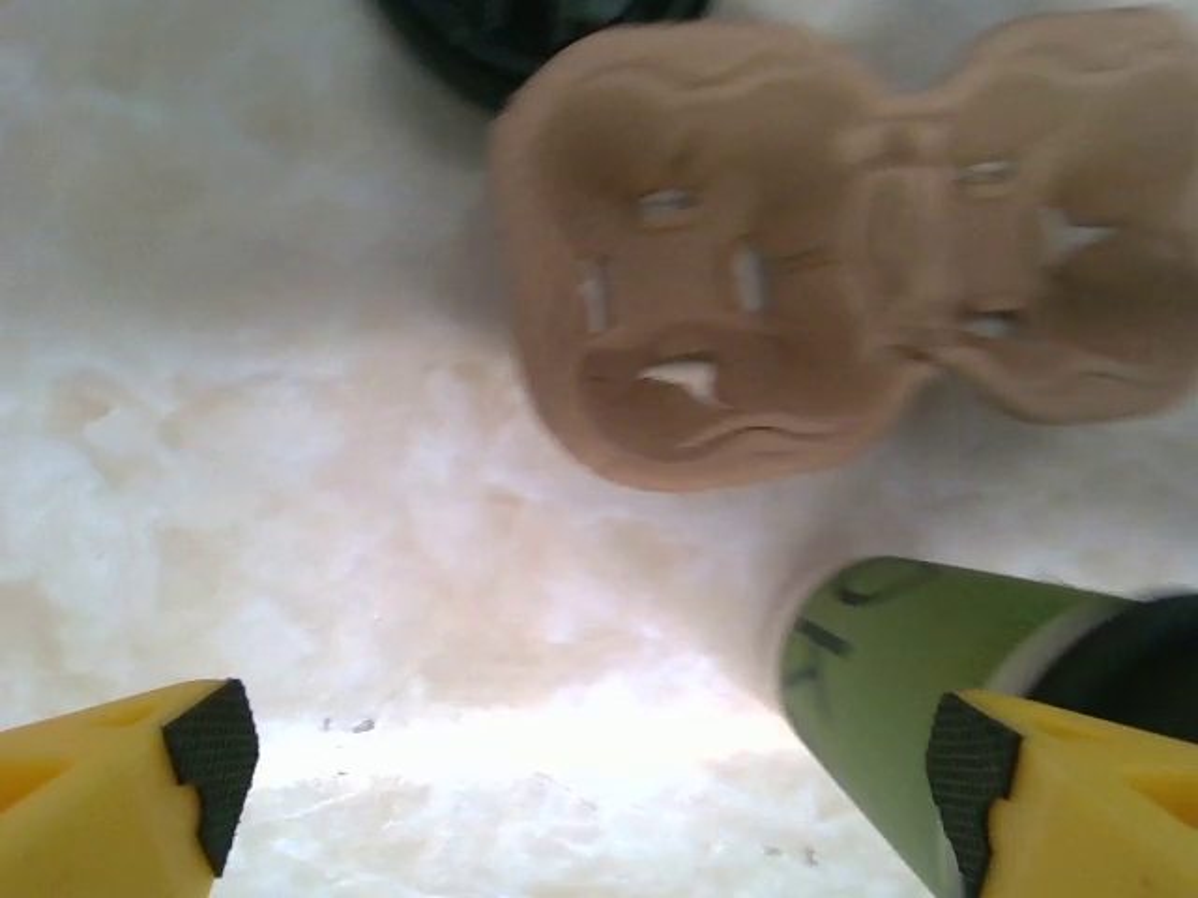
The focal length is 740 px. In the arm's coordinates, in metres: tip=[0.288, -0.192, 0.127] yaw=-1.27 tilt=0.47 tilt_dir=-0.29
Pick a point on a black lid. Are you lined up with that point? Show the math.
Black lid: at (483, 45)
Where the gripper would land: (476, 551)
Gap right in the picture ≈ -0.001 m
Gap up in the picture ≈ 0.124 m
Picture right, in the arm's axes = (cos(yaw), sin(yaw)) = (cos(-1.27), sin(-1.27)) = (0.296, -0.955)
Picture up, in the arm's axes = (-sin(yaw), cos(yaw)) = (0.955, 0.296)
Move = gap right · picture right + gap up · picture up = -0.001 · (0.296, -0.955) + 0.124 · (0.955, 0.296) = (0.118, 0.038) m
Target = tip + move = (0.288, -0.192) + (0.118, 0.038) = (0.406, -0.154) m
Distance to move = √(0.118² + 0.038²) = 0.124 m
Lined up (within 0.02 m)? 0.124 ≥ 0.02, so no
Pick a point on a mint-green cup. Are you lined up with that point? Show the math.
Mint-green cup: at (895, 635)
Where the gripper would land: (476, 551)
Gap right in the picture ≈ 0.089 m
Gap up in the picture ≈ -0.013 m
Picture right, in the arm's axes = (cos(yaw), sin(yaw)) = (cos(-1.27), sin(-1.27)) = (0.296, -0.955)
Picture up, in the arm's axes = (-sin(yaw), cos(yaw)) = (0.955, 0.296)
Move = gap right · picture right + gap up · picture up = 0.089 · (0.296, -0.955) + (-0.013) · (0.955, 0.296) = (0.014, -0.089) m
Target = tip + move = (0.288, -0.192) + (0.014, -0.089) = (0.302, -0.281) m
Distance to move = √(0.014² + (-0.089)²) = 0.090 m
Lined up (within 0.02 m)? 0.090 ≥ 0.02, so no
